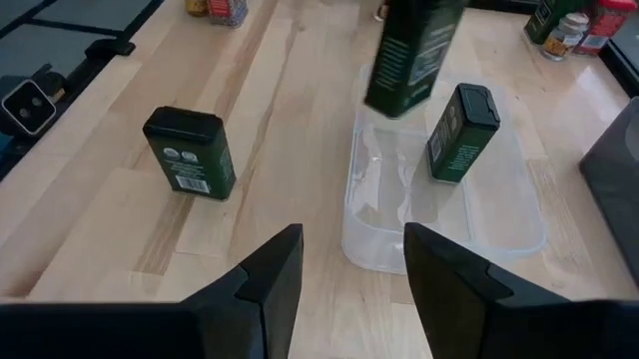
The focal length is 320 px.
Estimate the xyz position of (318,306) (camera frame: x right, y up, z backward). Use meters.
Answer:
(-0.002, -0.100, -0.255)

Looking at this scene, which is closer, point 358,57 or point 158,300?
point 158,300

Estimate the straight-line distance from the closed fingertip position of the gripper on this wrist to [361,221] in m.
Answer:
0.194

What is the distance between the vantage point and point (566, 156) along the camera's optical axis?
37.7 cm

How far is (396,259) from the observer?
27.2 cm

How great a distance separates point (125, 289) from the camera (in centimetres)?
25.2

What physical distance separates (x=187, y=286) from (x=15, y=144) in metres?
0.249

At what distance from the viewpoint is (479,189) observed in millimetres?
338

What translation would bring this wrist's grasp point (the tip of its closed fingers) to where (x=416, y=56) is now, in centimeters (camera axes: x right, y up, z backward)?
(4.9, 9.6, -9.2)

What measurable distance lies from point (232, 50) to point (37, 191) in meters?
0.290

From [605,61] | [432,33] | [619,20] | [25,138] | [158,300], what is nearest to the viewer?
[432,33]

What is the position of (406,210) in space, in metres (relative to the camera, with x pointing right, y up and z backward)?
(0.084, -0.030, -0.316)

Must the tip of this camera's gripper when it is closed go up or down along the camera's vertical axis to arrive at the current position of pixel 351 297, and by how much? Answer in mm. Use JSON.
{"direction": "down", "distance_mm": 77}

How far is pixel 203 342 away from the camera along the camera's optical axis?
0.037 meters

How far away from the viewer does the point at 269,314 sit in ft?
0.209

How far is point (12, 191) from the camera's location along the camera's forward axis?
296 mm

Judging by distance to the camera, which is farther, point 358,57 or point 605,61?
point 605,61

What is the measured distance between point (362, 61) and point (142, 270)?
382mm

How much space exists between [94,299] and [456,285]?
0.910 feet

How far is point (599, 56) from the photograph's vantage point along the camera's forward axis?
51.6cm

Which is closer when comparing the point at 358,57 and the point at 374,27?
the point at 358,57

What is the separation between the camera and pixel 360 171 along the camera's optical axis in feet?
1.124

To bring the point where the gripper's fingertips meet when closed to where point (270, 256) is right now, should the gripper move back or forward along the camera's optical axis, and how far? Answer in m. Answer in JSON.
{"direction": "back", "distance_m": 0.031}

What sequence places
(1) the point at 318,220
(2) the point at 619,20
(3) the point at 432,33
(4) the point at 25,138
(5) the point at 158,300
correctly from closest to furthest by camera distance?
(3) the point at 432,33, (5) the point at 158,300, (1) the point at 318,220, (4) the point at 25,138, (2) the point at 619,20

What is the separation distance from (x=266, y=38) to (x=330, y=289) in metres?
0.388

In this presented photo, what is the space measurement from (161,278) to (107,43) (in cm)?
36.0

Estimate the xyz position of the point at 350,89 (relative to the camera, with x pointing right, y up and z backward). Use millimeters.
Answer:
(40, 120, -425)
